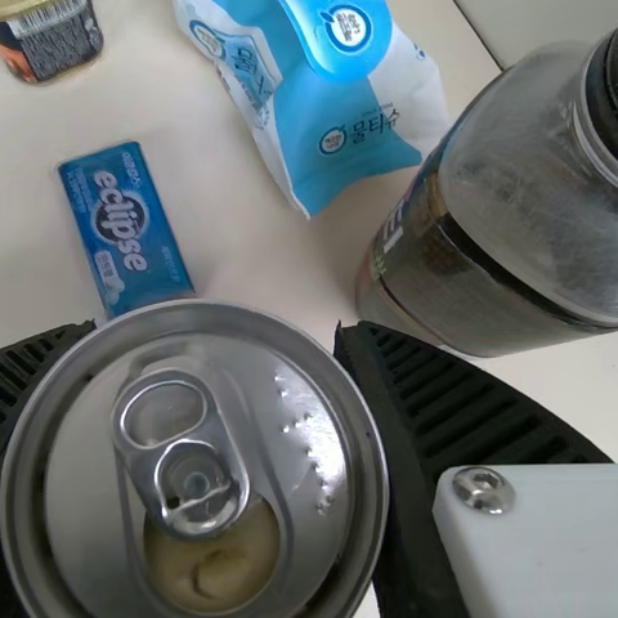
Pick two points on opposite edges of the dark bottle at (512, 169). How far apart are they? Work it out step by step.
True size ≈ 8.2 cm
Opposite edges: (512, 67), (512, 353)
Size in the image = 353 − 67 = 286 px
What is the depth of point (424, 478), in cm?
7.2
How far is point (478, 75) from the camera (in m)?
0.268
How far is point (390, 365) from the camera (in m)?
0.099
